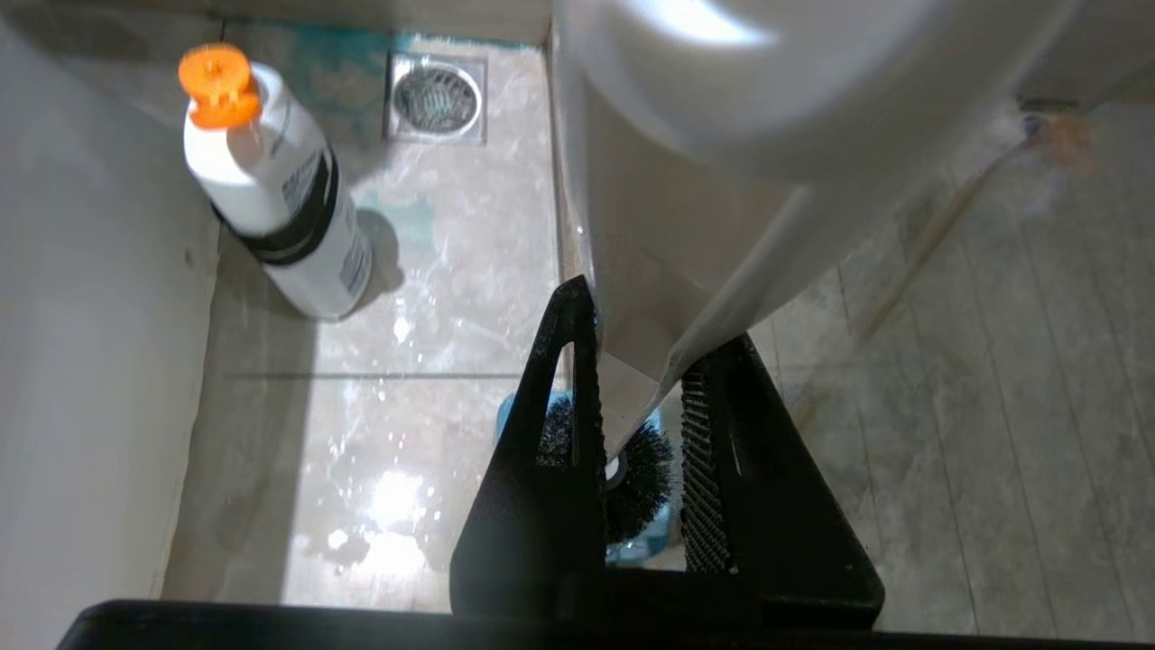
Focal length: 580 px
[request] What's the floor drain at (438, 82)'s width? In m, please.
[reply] Approx. 0.092 metres
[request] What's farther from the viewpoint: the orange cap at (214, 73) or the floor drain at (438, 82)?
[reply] The floor drain
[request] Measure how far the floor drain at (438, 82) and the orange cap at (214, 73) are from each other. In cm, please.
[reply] Approx. 35.1 centimetres
